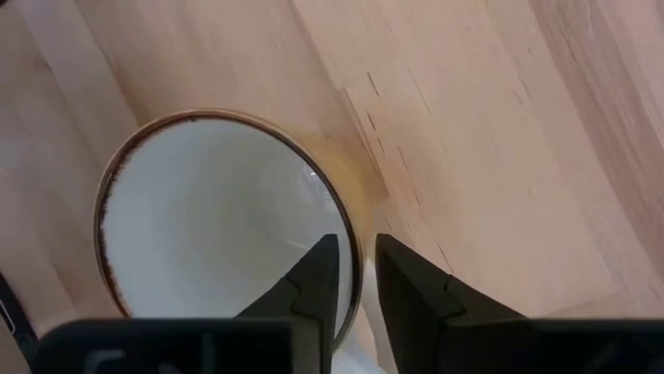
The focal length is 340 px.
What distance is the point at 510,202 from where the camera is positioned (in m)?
0.197

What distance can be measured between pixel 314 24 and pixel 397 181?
0.359 ft

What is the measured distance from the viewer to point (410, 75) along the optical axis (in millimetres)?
198

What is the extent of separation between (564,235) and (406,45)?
145mm

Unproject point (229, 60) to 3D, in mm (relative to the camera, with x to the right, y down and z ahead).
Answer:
(-66, -85, 221)

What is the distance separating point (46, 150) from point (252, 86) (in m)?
0.184

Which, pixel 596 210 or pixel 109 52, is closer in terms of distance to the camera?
pixel 596 210

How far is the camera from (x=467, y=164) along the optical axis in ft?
0.652

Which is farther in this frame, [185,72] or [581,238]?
[185,72]

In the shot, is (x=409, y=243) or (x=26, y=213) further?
(x=26, y=213)

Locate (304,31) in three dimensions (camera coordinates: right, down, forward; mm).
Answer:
(-15, -98, 207)

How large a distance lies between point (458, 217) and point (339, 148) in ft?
0.278

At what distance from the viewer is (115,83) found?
9.55 inches

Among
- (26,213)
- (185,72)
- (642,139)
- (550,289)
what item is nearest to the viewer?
(642,139)

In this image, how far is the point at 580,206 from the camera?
189 mm

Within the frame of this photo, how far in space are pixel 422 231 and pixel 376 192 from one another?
38mm

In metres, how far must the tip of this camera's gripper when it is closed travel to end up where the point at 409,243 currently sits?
0.114

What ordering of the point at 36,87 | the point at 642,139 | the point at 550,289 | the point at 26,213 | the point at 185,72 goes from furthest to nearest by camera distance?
the point at 26,213 → the point at 36,87 → the point at 185,72 → the point at 550,289 → the point at 642,139

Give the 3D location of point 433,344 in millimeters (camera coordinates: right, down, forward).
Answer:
(19, 29, 62)

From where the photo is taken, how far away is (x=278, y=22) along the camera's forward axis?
210 mm

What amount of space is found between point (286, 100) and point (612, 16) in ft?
0.600

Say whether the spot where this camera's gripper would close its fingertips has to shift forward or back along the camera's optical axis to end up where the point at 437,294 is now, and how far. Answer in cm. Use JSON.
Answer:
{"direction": "back", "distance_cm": 4.3}

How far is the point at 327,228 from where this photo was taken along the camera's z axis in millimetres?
205

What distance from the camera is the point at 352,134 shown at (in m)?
0.211

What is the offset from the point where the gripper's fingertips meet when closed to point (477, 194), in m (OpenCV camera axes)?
(0.079, -0.015, 0.091)

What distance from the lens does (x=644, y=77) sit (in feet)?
0.569

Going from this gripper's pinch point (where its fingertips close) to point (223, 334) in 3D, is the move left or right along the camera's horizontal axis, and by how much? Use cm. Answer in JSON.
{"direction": "left", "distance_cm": 2.1}
